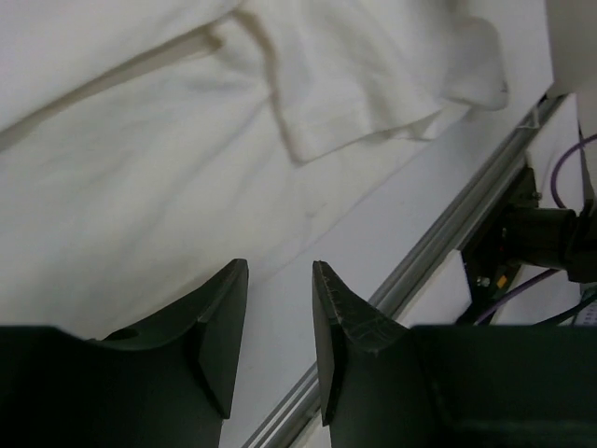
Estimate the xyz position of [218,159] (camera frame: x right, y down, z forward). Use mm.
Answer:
(-36, -34, 184)

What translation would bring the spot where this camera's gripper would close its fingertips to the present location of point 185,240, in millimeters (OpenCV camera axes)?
(-46, -11, 27)

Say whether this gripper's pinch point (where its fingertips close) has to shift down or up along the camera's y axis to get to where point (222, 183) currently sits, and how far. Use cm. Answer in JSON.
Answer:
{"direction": "up", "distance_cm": 3.9}

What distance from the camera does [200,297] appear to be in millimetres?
101

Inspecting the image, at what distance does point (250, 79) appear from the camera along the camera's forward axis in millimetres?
191

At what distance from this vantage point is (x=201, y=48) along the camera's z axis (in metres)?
0.173

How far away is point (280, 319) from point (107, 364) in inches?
7.01

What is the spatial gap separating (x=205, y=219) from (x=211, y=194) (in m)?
0.013

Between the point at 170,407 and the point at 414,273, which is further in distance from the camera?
the point at 414,273

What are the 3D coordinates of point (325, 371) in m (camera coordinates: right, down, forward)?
(0.009, 0.038, 0.095)

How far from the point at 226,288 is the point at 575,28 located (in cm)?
62.6

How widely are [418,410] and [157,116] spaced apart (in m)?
0.161

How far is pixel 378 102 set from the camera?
0.241 meters

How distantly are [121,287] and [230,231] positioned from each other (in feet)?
0.193

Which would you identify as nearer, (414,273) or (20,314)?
(20,314)

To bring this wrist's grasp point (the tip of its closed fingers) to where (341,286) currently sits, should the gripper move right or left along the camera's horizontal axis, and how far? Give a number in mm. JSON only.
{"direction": "right", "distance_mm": 21}

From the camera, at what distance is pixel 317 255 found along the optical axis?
0.234m

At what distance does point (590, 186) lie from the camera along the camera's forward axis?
641 millimetres

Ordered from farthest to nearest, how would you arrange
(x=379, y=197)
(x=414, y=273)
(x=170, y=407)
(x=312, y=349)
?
(x=414, y=273) → (x=379, y=197) → (x=312, y=349) → (x=170, y=407)

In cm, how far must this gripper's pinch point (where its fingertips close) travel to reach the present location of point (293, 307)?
8.2

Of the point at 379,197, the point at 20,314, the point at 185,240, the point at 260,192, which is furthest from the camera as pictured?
the point at 379,197

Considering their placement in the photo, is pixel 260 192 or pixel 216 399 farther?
pixel 260 192

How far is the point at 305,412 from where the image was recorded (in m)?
0.239

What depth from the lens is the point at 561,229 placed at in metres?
0.344

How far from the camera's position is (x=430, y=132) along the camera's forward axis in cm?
30.1

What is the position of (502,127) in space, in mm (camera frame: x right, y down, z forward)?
(232, -110, 400)

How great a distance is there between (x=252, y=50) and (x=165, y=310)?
150 mm
